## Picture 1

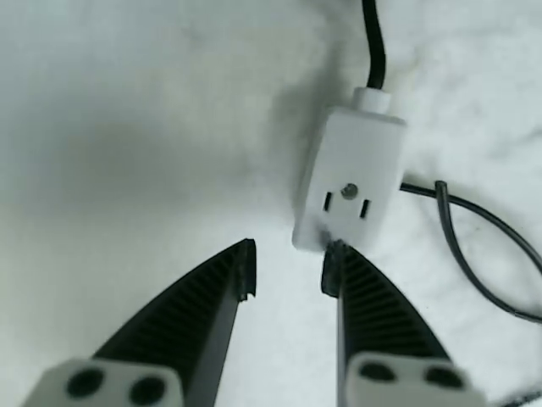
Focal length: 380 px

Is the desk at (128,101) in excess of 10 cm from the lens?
Yes
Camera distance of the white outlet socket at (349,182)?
12.2 cm
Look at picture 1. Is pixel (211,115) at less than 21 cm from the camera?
Yes
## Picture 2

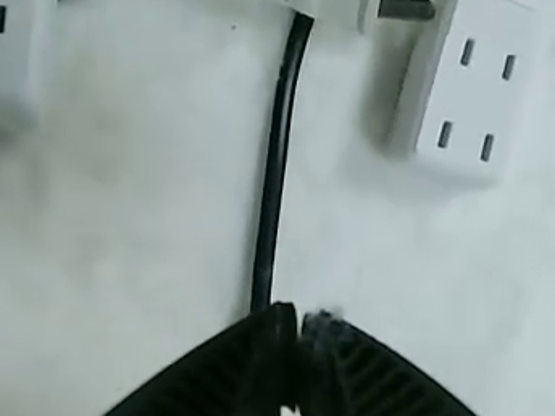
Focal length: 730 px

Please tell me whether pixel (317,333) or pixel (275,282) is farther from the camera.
Pixel (275,282)
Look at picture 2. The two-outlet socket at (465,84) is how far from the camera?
18.2 cm
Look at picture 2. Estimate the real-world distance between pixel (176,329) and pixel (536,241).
10.5 cm
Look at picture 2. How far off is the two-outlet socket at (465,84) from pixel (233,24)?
6.4 cm
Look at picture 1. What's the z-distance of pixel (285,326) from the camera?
16.1 cm
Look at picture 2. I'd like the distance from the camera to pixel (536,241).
20.5 cm
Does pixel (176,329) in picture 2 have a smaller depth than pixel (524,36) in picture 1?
No
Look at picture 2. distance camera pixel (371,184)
20.1 cm
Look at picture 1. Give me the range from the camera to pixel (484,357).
17.2 cm
